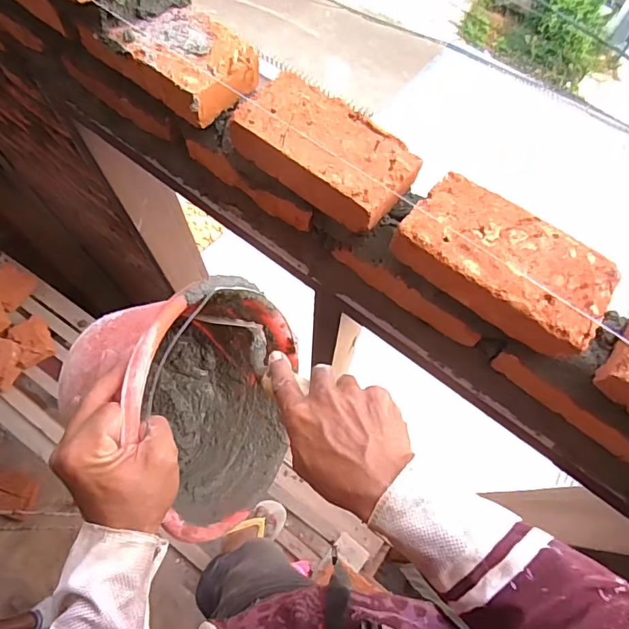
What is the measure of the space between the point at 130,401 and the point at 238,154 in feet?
1.061

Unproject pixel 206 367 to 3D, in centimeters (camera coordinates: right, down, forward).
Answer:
(-13.2, 6.5, 58.6)

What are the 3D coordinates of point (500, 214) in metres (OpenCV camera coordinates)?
(0.184, -0.099, 0.473)

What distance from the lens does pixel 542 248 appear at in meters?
0.457

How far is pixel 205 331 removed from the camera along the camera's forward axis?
56.2 centimetres

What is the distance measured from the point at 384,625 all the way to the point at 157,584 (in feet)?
3.513

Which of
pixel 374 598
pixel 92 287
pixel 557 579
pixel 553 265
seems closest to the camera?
pixel 557 579

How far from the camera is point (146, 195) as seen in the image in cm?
110.4

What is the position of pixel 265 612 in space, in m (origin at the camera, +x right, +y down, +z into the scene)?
(-0.050, 0.304, 0.489)

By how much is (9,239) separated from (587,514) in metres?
2.286

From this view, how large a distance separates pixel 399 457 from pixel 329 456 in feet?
0.165

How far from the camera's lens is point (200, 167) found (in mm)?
644

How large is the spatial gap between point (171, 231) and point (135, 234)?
0.134m

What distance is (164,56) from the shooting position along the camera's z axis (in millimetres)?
529

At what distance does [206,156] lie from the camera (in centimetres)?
61.4

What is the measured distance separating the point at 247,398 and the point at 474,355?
27.2 centimetres

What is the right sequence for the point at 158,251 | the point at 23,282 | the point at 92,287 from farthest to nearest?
the point at 92,287
the point at 23,282
the point at 158,251

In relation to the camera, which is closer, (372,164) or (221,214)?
(372,164)

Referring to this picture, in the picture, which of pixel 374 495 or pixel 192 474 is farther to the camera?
pixel 192 474

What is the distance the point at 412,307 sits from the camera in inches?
21.89

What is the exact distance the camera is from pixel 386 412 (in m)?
0.362

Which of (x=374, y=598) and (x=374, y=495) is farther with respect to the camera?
(x=374, y=598)

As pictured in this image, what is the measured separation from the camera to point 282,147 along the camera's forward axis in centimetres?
49.2
